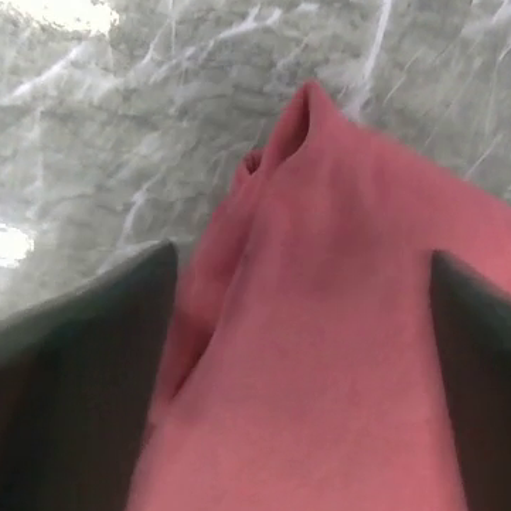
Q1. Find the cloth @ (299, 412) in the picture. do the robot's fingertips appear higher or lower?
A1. Higher.

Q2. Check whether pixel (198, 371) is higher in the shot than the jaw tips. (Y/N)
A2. N.

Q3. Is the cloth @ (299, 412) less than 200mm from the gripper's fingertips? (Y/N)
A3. Y.

